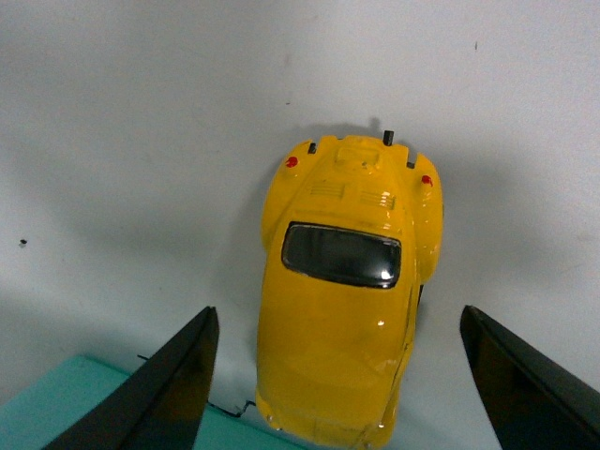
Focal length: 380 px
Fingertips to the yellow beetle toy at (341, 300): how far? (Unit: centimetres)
2.3
